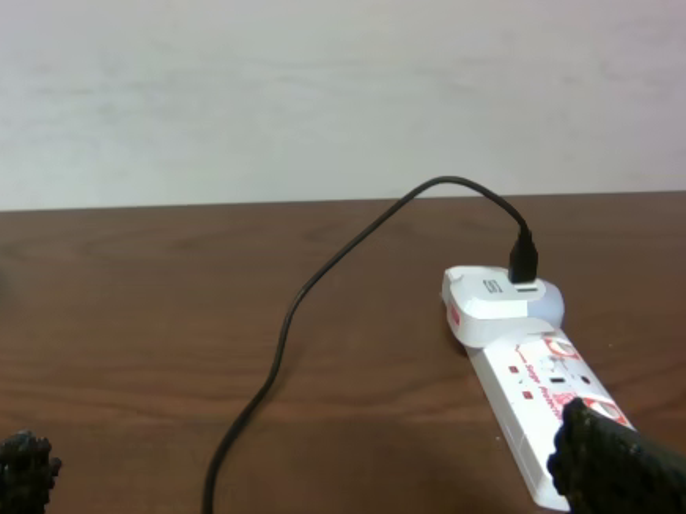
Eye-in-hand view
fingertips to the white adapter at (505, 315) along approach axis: 8.4 in.
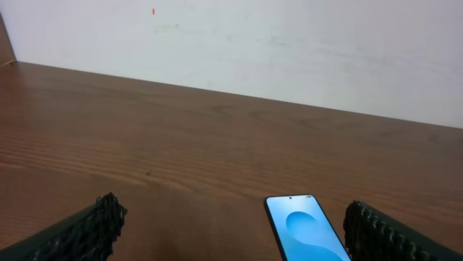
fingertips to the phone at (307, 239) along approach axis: 4.6 in.
